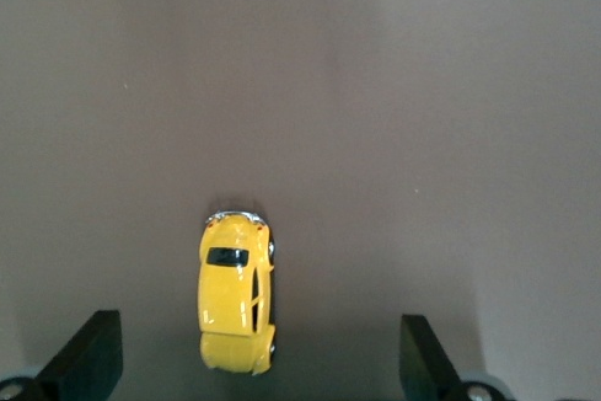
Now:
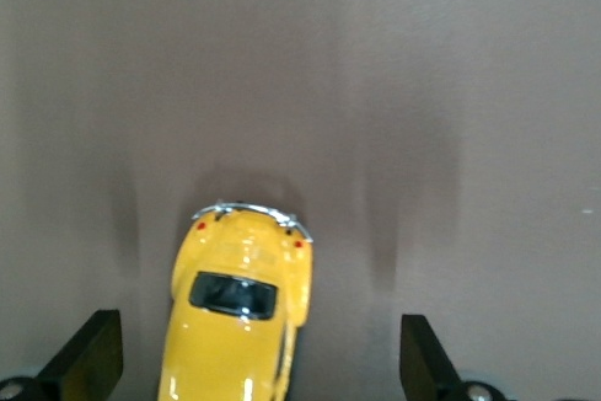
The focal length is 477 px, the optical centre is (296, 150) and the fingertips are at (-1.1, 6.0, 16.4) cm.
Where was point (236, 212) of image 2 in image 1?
[227, 216]
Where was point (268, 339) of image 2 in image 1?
[247, 277]
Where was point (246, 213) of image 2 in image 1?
[233, 216]
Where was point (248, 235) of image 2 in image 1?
[234, 227]
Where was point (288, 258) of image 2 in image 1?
[254, 236]
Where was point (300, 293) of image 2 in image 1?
[263, 252]
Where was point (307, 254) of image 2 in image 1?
[266, 233]
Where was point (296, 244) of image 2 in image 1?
[259, 228]
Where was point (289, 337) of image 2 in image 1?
[259, 274]
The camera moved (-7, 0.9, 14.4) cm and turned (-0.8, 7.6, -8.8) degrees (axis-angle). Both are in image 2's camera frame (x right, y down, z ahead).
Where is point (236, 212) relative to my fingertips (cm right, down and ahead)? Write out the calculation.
In image 1: (227, 216)
Lens distortion: small
Corrected for the turn = (227, 216) rotated by (0.8, -7.6, 8.8) degrees = (152, 195)
Shift in x = 152 − 236 = -84 px
Pixels from centre = 152 − 296 = -144 px
Depth = (focal length × move right − pixels from centre × move ahead) ÷ shift = (477 × (-7) − (-144) × 14.4) ÷ (-84) = (-3339 − (-2073.6)) ÷ (-84) = -1265.4 ÷ (-84) = 15.1 cm
Right of the camera = (x − centre x) × depth ÷ focal length = (236 − 296) × 15.1 ÷ 477 = -1.9 cm
Down from the camera = (y − centre y) × depth ÷ focal length = (212 − 150) × 15.1 ÷ 477 = 2.0 cm
Offset = (right, down, depth) − fingertips = (-1.9, 2.0, 15.1) − (-1.1, 6.0, 16.4) = (-0.8, -4.0, -1.3) cm
If I closed now, would that point be between the fingertips? no
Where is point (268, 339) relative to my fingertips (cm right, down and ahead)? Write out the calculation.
In image 1: (247, 277)
Lens distortion: small
Corrected for the turn = (247, 277) rotated by (0.8, -7.6, 8.8) degrees = (163, 259)
Shift in x = 163 − 268 = -105 px
Pixels from centre = 163 − 296 = -133 px
Depth = (focal length × move right − pixels from centre × move ahead) ÷ shift = (477 × (-7) − (-133) × 14.4) ÷ (-105) = (-3339 − (-1915.2)) ÷ (-105) = -1423.8 ÷ (-105) = 13.6 cm
Right of the camera = (x − centre x) × depth ÷ focal length = (268 − 296) × 13.6 ÷ 477 = -0.8 cm
Down from the camera = (y − centre y) × depth ÷ focal length = (339 − 150) × 13.6 ÷ 477 = 5.4 cm
Offset = (right, down, depth) − fingertips = (-0.8, 5.4, 13.6) − (-1.1, 6.0, 16.4) = (0.3, -0.6, -2.8) cm
If I closed now, would that point be between the fingertips? maybe
